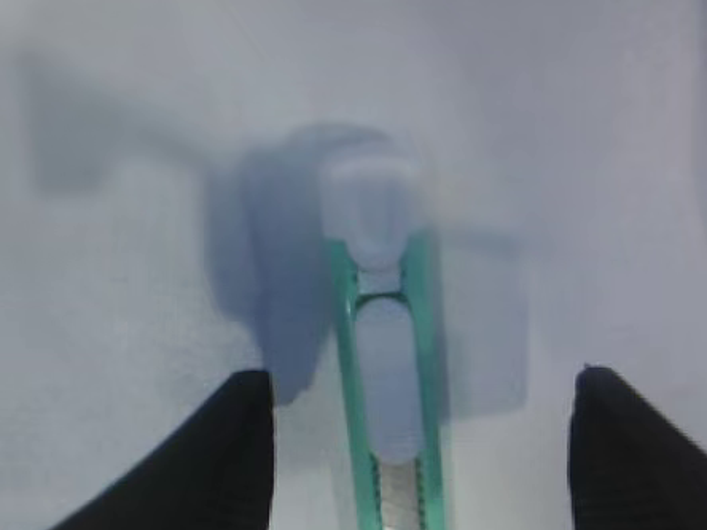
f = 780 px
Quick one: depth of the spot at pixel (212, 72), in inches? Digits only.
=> 4.6
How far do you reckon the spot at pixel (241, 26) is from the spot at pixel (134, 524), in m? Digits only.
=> 0.070
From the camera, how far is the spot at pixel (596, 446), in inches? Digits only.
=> 4.1
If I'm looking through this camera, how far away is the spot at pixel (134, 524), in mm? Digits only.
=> 80
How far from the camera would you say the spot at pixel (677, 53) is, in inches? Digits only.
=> 4.6
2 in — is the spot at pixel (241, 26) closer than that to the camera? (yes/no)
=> no
